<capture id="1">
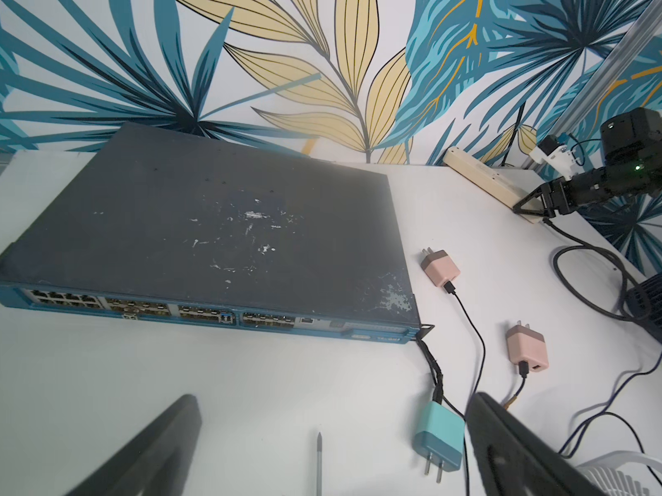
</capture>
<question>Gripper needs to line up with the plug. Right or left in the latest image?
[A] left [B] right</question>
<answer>[B]</answer>
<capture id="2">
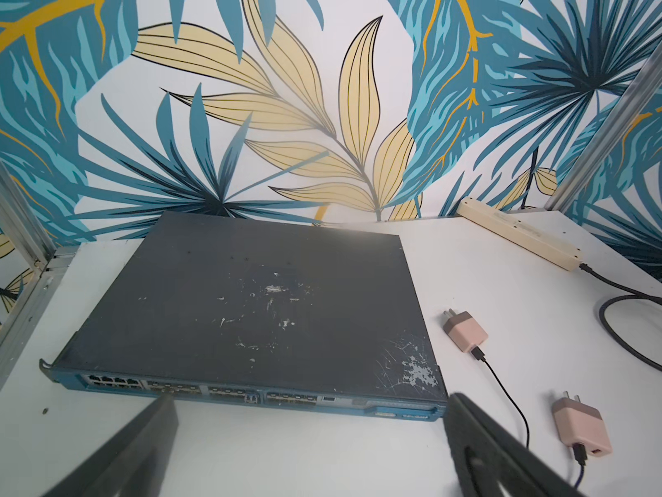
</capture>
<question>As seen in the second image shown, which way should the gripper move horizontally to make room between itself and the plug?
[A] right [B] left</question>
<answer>[B]</answer>
